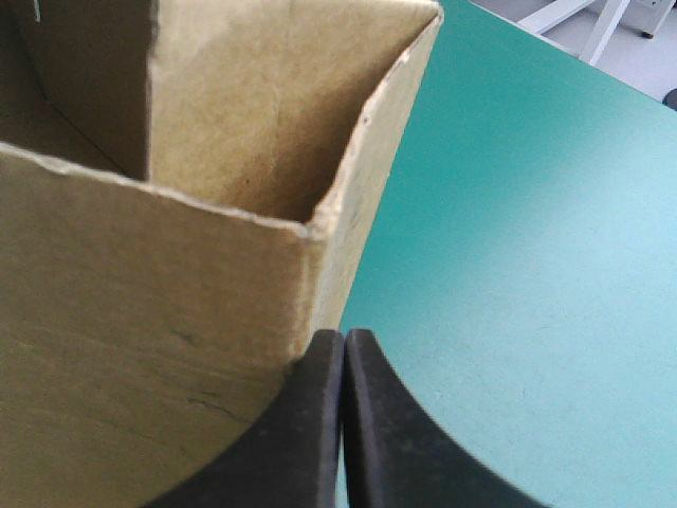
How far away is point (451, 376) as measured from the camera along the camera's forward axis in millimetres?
276

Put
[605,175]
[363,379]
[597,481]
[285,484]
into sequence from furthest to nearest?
[605,175] → [597,481] → [363,379] → [285,484]

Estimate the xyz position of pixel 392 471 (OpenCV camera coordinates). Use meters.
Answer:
(0.007, 0.031, 0.067)

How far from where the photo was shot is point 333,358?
10.2 centimetres

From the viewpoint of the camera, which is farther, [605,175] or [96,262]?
[605,175]

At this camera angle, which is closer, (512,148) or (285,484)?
(285,484)

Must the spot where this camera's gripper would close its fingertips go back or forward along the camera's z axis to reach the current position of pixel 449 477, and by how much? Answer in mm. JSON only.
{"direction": "back", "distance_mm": 56}

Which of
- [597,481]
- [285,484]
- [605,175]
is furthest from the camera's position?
[605,175]

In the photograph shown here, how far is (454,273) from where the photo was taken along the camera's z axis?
323 millimetres

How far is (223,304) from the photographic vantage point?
100 mm

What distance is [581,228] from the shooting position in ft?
1.194

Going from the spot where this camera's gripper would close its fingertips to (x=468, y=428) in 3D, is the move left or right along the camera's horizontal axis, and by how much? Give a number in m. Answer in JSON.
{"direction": "right", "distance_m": 0.063}

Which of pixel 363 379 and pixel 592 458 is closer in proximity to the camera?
pixel 363 379

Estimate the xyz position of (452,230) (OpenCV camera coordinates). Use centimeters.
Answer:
(7.6, 0.1, 34.6)

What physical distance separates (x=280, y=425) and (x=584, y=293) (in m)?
0.294

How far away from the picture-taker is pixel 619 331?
0.310 meters

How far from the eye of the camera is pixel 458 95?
0.452 meters

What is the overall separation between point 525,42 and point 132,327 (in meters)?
0.523

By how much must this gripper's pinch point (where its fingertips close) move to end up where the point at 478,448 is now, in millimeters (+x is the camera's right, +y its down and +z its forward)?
(66, 73, 131)

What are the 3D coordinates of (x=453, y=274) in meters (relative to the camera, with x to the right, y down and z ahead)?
(0.071, 0.028, 0.322)

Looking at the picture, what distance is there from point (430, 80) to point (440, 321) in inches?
9.65

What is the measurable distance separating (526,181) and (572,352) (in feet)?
0.461

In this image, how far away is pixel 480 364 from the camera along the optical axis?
0.283 metres

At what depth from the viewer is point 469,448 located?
0.252 m

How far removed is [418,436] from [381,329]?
0.214 m

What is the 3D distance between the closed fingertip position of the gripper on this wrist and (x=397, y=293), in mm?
188
